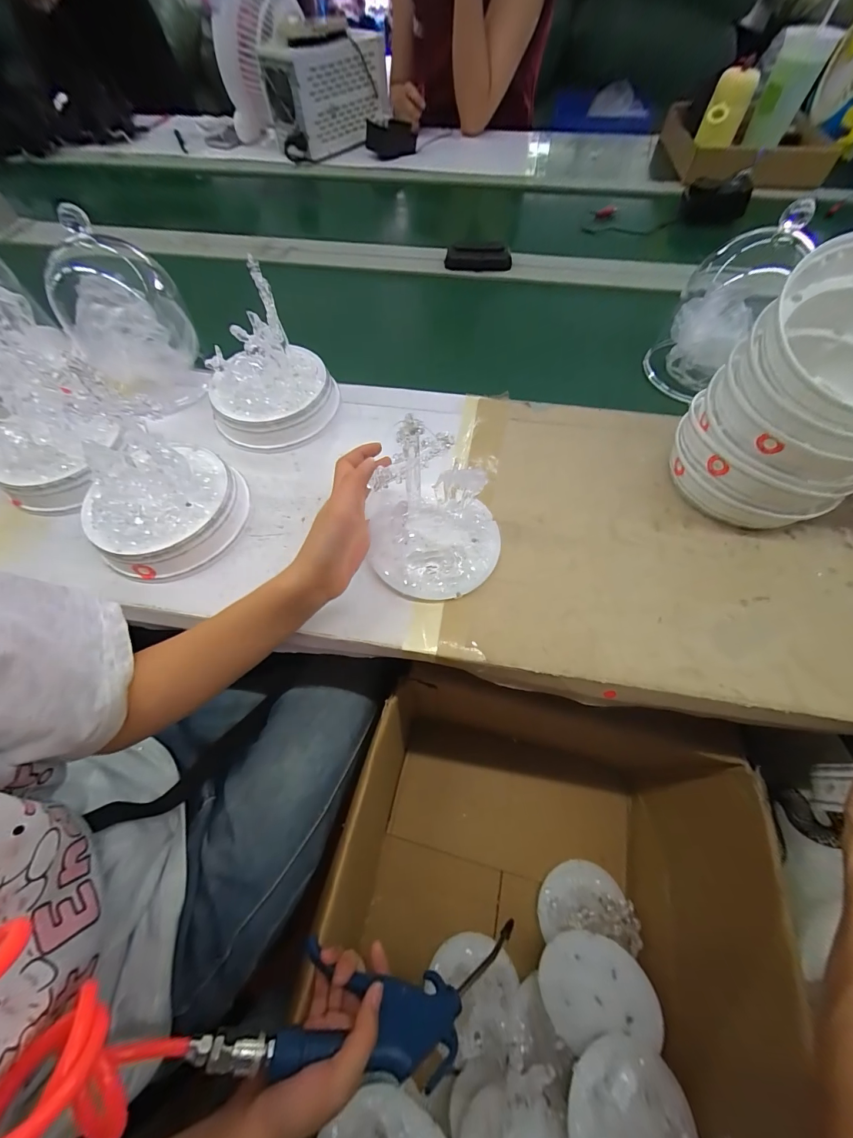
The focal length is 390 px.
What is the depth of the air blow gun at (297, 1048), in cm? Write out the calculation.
Endpoints: (188, 1060), (512, 921)
True span ≈ 29.2 cm
Span in the image = √((512 - 188)² + (1060 - 921)²) = 353 px
Distance = focal length × true span / span in the image = 390 × 29.2 / 353 = 32.3 cm
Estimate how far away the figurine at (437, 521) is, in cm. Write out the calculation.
Endpoints: (415, 418), (415, 600)
True span ≈ 15.9 cm
Span in the image = 600 - 418 = 182 px
Distance = focal length × true span / span in the image = 390 × 15.9 / 182 = 34.1 cm
